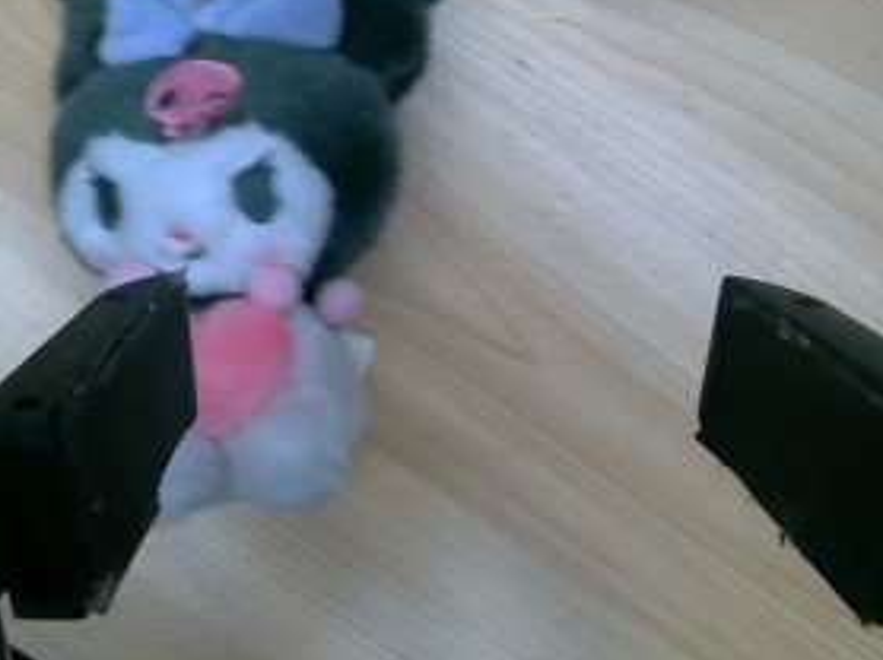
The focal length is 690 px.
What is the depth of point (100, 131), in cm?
13.2
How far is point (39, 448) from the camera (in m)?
0.063
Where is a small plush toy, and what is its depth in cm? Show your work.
Pixel: (233, 77)
Endpoints: (60, 194), (374, 239)
Size in pixels = sqrt((374 - 60)^2 + (239 - 194)^2) = 317 px
Real size ≈ 6.3 cm
Depth = focal length * real size / size in pixels = 690 * 6.3 / 317 = 13.7 cm
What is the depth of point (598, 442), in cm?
18.3
